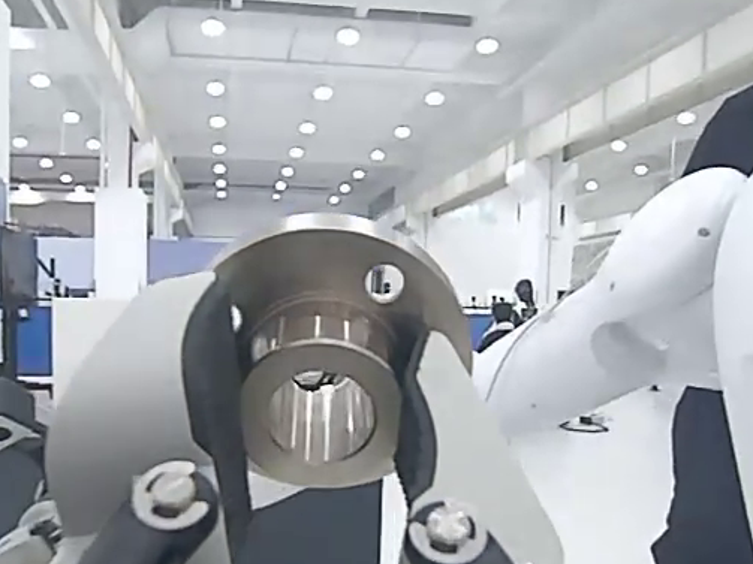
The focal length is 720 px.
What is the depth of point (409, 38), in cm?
813.1
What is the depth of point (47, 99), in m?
8.30
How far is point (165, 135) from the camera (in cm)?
863.6
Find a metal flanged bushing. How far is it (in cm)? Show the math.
Pixel: (336, 302)
Endpoints: (327, 216), (372, 479)
Span in pixels = sqrt((372 - 327)^2 + (479 - 216)^2) = 267 px
Physical span: about 4.9 cm
Distance = focal length * physical span / span in pixels = 720 * 4.9 / 267 = 13.2 cm
